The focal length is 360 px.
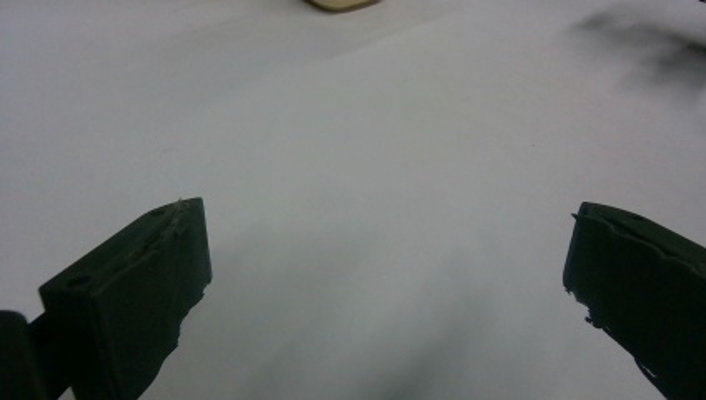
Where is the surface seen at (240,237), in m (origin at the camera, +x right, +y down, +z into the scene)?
(-0.047, 0.015, 0.151)

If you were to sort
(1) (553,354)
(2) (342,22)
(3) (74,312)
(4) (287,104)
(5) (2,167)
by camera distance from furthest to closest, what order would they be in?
(2) (342,22), (4) (287,104), (5) (2,167), (1) (553,354), (3) (74,312)

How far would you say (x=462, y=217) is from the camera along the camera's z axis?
0.17m

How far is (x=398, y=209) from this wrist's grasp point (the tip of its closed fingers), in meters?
0.06

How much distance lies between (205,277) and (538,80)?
0.28 m

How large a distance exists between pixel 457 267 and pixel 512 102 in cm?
14.5

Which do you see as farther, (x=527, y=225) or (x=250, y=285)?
(x=527, y=225)

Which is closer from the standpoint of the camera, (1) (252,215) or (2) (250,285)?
(2) (250,285)

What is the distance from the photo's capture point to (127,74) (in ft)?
0.69

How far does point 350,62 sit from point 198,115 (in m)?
0.11

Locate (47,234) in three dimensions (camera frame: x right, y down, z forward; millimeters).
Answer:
(-120, 13, 140)

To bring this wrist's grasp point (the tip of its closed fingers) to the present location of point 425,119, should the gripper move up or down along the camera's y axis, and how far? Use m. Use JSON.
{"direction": "up", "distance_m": 0.057}

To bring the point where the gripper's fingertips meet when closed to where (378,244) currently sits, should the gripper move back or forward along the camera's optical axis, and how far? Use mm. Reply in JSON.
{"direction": "forward", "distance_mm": 45}

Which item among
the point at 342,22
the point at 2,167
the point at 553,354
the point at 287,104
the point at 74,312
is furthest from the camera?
the point at 342,22

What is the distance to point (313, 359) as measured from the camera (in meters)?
0.12

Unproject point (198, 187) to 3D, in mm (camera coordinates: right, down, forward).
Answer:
(-70, -6, 165)

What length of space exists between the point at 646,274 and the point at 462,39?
27.4 cm

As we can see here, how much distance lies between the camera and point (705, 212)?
0.20m

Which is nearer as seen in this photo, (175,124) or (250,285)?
(250,285)

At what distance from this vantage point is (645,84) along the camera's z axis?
28.9 cm

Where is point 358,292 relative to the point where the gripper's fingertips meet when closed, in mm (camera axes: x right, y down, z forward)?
(-7, 29, 29)

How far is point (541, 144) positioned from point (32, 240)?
25.7cm

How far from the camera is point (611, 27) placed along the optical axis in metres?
0.35

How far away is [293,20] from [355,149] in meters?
0.15

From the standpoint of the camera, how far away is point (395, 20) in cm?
30.1

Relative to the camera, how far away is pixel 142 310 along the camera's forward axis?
0.06 metres

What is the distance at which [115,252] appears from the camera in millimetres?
63
